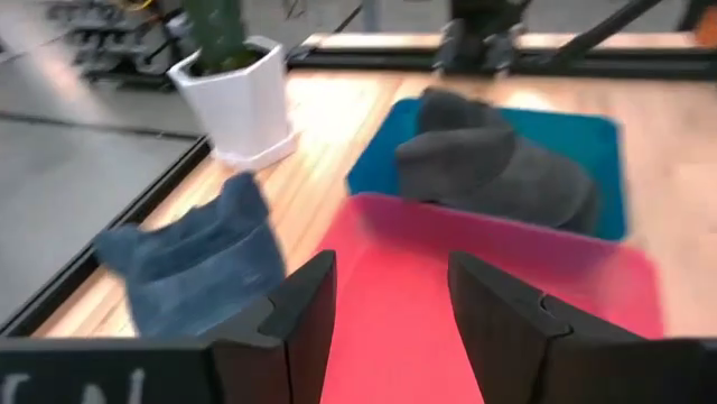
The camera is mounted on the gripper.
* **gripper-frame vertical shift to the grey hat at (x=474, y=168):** Down: 2.5 cm.
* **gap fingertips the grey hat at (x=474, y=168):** 23.7 cm.
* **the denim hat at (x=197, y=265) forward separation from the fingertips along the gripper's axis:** 22.1 cm.
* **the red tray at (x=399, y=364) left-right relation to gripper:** Right.
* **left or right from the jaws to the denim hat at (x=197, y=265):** Left.
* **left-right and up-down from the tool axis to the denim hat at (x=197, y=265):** Left: 17.4 cm and down: 12.4 cm.
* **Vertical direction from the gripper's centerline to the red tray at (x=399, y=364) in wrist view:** Down.
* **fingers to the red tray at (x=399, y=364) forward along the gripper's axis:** 14.4 cm.
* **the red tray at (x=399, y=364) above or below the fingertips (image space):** Below.
